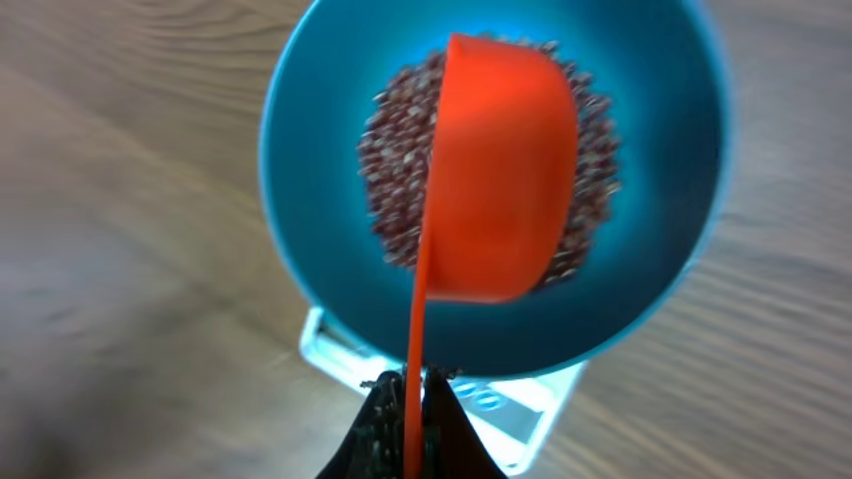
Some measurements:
the bowl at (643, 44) left/right of gripper: Right.
fingertip distance (the scale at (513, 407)): 155 mm.
the bowl depth along approach from the jaw tips: 97 mm.
tool-frame up/down offset to the bowl: 70 mm up.
